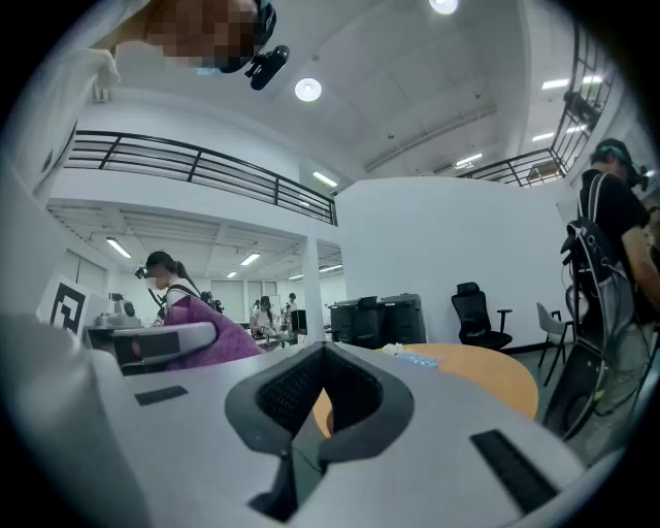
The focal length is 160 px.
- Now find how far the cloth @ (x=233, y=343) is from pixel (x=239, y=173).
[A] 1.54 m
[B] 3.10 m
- B
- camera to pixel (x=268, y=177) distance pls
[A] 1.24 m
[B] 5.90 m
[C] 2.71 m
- C
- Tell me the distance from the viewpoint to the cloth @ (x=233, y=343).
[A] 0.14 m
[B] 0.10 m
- A
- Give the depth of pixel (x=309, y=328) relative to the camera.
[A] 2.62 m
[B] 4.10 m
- A
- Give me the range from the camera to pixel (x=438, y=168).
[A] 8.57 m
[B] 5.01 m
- B
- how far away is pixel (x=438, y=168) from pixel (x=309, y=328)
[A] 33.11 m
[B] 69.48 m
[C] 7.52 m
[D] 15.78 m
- C
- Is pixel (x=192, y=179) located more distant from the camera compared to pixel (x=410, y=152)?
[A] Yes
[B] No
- B
